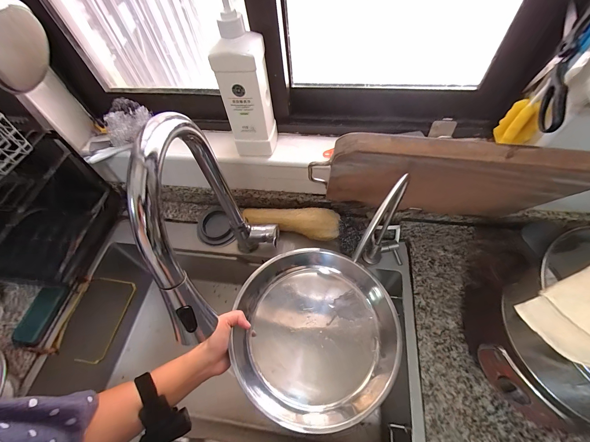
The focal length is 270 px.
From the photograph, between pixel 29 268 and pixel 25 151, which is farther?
pixel 29 268

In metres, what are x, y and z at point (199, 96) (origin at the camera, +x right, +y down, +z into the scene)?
(-0.209, -0.272, 0.588)

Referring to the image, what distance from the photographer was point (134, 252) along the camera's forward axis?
70.9 centimetres

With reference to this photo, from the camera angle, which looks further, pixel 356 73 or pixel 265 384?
pixel 356 73

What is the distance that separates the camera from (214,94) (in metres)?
0.576

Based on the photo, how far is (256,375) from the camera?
0.451 meters

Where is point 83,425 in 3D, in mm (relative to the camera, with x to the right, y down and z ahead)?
(-251, 243, 319)

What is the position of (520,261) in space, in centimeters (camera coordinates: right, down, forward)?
(37.2, 6.7, 44.3)

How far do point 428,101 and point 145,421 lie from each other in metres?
0.755

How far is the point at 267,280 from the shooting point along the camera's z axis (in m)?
0.510

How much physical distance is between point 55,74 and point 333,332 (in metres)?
0.795

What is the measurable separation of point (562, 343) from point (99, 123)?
0.939 m

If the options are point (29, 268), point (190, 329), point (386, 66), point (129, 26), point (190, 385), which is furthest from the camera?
point (129, 26)

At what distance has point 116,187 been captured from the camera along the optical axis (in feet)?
2.355

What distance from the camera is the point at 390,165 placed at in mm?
376

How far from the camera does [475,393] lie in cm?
46.1

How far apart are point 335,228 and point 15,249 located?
29.48 inches

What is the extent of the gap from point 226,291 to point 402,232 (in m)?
0.537

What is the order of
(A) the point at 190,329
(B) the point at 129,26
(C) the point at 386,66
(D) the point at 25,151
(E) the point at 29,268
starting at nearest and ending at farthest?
(A) the point at 190,329, (D) the point at 25,151, (E) the point at 29,268, (C) the point at 386,66, (B) the point at 129,26

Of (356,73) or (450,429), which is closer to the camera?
(450,429)

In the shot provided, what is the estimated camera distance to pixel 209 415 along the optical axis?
2.122ft

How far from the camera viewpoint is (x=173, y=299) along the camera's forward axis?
285 millimetres

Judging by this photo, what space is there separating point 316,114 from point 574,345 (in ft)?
1.788
